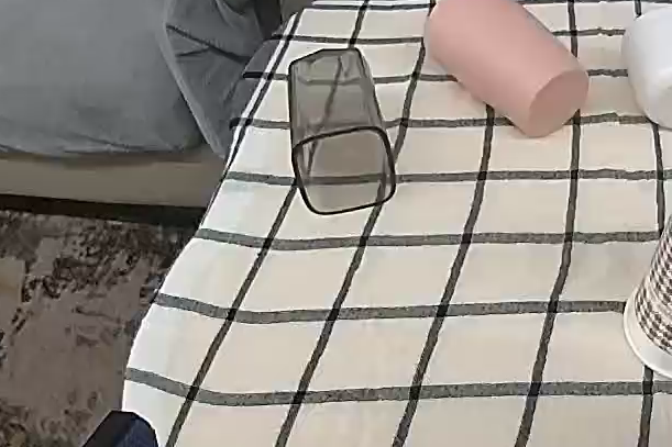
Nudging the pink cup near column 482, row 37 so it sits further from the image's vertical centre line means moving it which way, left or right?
right
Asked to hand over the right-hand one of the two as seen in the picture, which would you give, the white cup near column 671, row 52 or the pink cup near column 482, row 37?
the white cup
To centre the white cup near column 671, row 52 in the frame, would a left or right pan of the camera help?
right
